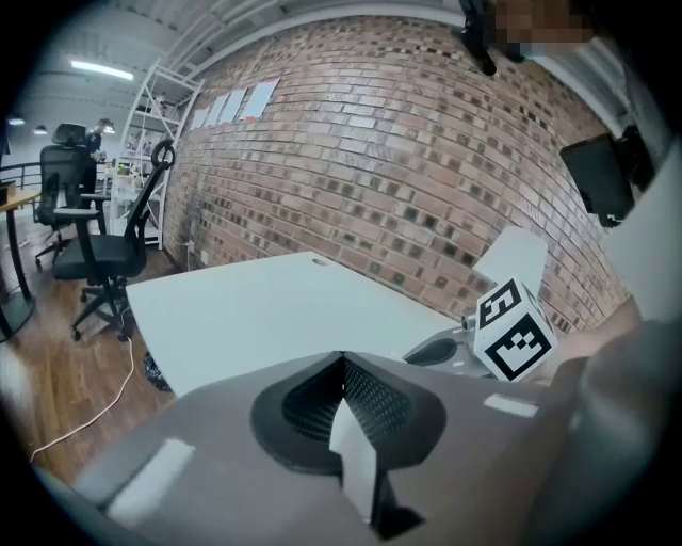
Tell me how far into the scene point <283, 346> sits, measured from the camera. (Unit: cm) Around 19.9 centimetres
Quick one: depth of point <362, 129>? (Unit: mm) Around 516 millimetres
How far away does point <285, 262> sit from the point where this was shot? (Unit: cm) Around 45.8 centimetres
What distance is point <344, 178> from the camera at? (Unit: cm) Around 58.2 centimetres
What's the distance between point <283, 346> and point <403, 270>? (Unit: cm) Around 50.6 centimetres
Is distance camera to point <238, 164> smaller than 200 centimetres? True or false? True
